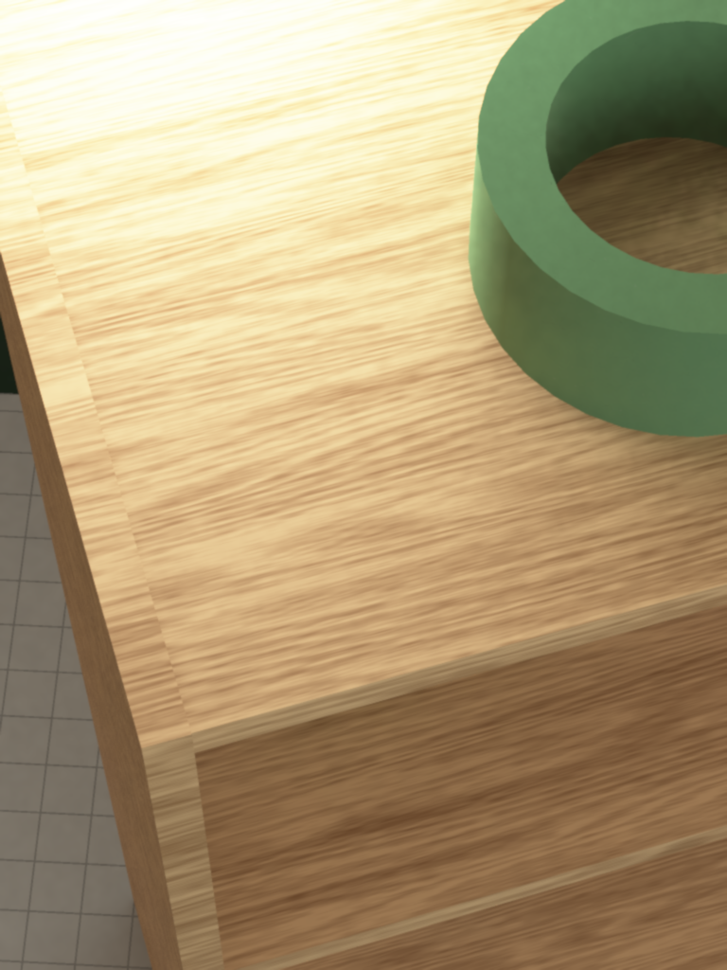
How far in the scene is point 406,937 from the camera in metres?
0.923

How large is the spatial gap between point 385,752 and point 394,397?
0.184 m

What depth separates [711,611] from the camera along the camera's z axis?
786 mm

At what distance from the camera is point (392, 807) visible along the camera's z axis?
0.753 m

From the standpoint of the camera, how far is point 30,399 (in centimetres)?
71.8

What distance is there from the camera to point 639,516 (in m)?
0.595

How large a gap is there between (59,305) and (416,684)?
137 mm

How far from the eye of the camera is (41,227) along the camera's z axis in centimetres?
63.4

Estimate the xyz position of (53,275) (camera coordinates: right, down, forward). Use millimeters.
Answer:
(-80, -54, 627)

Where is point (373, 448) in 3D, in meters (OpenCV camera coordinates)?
(0.002, -0.009, 0.603)

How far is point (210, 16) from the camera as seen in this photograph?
0.669 m

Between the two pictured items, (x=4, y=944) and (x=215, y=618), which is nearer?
(x=215, y=618)

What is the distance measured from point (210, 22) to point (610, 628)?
0.680 ft

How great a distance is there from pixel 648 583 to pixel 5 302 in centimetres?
23.2

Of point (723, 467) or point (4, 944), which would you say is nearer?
point (723, 467)

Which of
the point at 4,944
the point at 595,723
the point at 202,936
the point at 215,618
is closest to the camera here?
the point at 215,618

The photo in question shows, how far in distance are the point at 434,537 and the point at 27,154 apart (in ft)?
0.513

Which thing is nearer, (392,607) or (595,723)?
(392,607)

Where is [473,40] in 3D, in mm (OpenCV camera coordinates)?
(30, -122, 666)

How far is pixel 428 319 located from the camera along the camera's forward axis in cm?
62.2

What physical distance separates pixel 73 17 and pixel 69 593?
0.916ft

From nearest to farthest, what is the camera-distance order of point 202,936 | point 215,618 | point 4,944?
1. point 215,618
2. point 202,936
3. point 4,944

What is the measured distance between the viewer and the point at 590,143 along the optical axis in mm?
641
